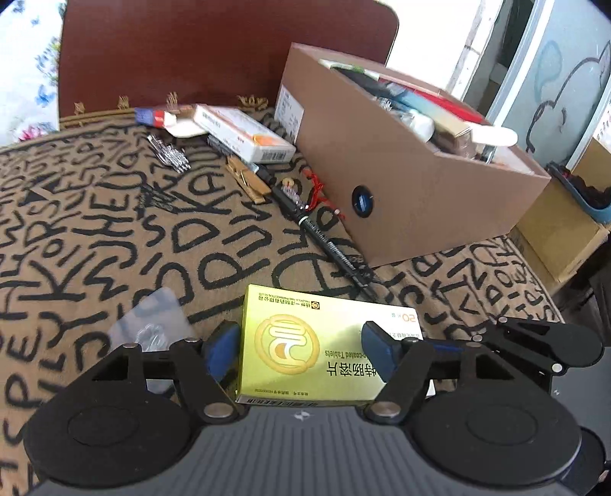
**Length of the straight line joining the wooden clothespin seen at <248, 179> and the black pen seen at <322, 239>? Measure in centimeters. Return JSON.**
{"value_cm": 8.9}

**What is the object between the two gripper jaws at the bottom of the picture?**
A yellow-green box

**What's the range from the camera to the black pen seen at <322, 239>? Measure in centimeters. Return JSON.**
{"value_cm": 23.2}

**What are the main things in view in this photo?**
Gripper, small cartons, pen, clothespin, open box, patterned cloth

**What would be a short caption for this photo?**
Robot gripper at a cluttered table

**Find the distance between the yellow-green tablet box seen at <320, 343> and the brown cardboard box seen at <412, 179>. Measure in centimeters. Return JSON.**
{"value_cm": 11.6}

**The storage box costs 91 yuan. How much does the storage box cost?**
91 yuan

